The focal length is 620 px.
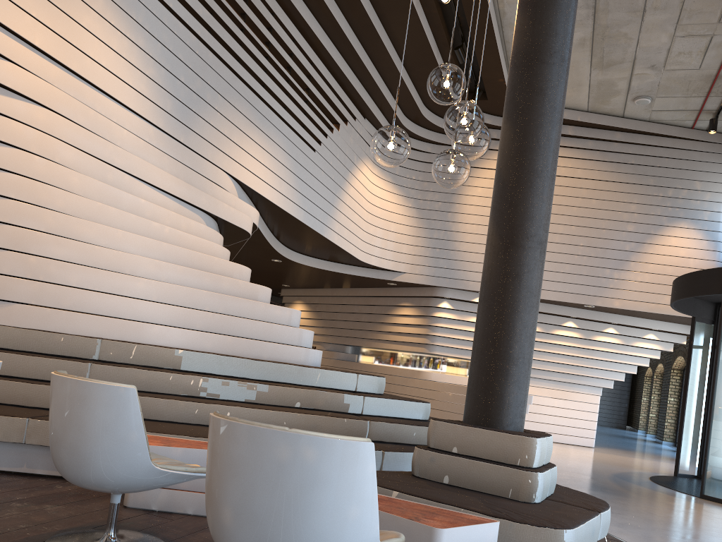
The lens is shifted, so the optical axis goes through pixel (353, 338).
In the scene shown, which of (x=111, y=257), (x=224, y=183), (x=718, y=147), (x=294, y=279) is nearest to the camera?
(x=111, y=257)

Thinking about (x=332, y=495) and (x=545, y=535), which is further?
(x=545, y=535)

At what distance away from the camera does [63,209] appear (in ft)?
15.4

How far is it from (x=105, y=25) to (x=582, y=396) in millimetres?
11069

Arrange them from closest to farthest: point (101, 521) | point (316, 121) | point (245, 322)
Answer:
point (101, 521) → point (245, 322) → point (316, 121)

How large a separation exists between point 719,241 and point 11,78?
11.4 m

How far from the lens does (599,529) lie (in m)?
3.44

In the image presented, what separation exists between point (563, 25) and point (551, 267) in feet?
26.6

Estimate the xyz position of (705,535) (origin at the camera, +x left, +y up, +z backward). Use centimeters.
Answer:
(-287, -160, -507)

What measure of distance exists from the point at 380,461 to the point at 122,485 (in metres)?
2.39

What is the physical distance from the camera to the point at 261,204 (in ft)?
26.5

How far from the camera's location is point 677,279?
8.39 m

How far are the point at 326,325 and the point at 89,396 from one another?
39.9 feet

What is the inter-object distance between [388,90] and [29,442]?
27.6 ft

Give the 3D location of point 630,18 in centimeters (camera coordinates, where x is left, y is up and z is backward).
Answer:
(-375, 432, -841)

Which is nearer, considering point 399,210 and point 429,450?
point 429,450

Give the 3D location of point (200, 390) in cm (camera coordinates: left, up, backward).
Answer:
(118, -40, -478)

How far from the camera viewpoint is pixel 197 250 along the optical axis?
5906mm

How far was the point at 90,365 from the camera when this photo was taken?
14.7 feet

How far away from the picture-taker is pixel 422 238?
11.9 metres

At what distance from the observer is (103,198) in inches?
199

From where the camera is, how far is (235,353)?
5.37 meters

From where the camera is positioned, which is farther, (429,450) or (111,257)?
(111,257)
